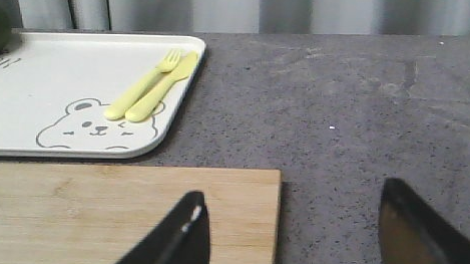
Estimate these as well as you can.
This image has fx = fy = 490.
Question: lateral offset of the pale yellow fork from the gripper fingers? Use centimetres.
Answer: left by 18.2

Question: Which way is the wooden cutting board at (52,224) from the fingertips, left or right, and how far? Use centimetres.
Answer: left by 17.4

Question: Distance from the jaw tips to the wooden cutting board along the approach axis? Use centimetres. Digits only.
Answer: 20.1

Question: Still short of the pale yellow fork after the jaws advance 60 centimeters straight ahead? Write 1 for yes and 0 for no.
Answer: 0

Question: Up or down in my own frame, to aim at the wooden cutting board?
Answer: down

